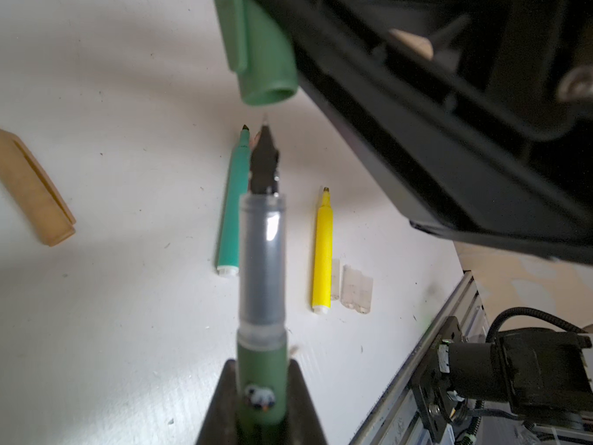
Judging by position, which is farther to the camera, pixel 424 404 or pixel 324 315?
pixel 424 404

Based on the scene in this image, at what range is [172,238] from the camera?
6.97 inches

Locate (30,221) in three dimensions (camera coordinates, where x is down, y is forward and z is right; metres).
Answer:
(0.000, 0.123, -0.125)

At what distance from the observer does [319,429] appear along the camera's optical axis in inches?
2.73

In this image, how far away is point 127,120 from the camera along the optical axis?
0.17m

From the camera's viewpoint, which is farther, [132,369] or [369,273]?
[369,273]

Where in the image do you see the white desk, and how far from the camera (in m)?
(69, 334), 0.129 m

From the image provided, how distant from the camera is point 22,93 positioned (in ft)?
0.43

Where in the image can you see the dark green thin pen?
(261, 266)

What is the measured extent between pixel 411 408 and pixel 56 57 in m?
0.43

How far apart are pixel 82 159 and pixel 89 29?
8.4 centimetres

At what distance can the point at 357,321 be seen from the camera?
0.31 m

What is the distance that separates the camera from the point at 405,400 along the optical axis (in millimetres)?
347

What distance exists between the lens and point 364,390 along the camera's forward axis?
29.5cm

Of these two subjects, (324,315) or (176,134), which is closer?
(176,134)

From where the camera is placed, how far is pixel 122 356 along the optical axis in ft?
0.47

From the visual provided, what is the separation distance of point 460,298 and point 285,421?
1.977 feet

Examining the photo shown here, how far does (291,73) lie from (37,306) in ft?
0.48

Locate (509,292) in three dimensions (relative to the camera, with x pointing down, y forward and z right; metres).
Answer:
(0.131, 0.662, 0.427)
